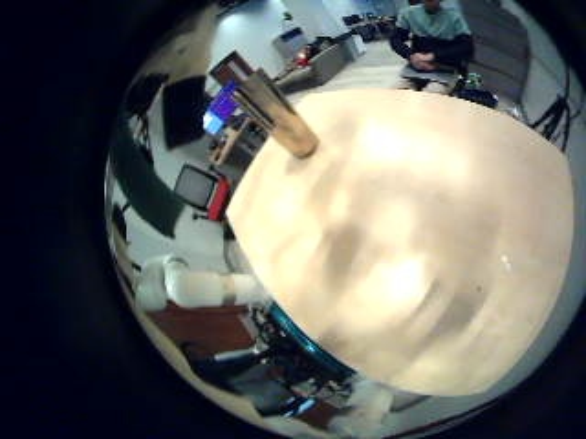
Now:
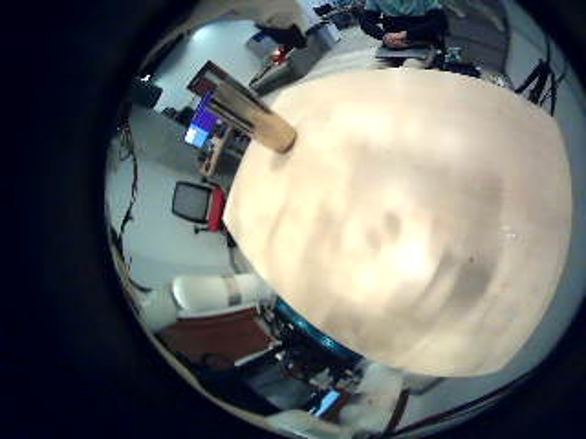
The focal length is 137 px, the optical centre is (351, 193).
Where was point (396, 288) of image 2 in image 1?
[392, 306]
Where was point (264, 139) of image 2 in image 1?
[284, 141]
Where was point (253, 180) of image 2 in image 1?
[265, 180]
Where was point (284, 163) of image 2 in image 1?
[302, 169]
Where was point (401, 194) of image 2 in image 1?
[409, 219]
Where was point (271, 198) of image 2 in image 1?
[281, 202]
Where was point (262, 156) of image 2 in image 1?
[279, 157]
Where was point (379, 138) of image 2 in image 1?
[395, 161]
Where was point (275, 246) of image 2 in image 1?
[278, 249]
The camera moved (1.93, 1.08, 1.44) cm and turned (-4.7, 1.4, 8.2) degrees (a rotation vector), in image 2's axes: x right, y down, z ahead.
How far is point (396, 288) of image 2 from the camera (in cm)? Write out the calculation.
Same point in image 1: (392, 306)
Lens distortion: too large to triangulate
Depth ≈ 20.6 cm
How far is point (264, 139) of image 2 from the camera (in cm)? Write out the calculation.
Same point in image 1: (284, 141)
Lens distortion: too large to triangulate
Depth ≈ 33.6 cm
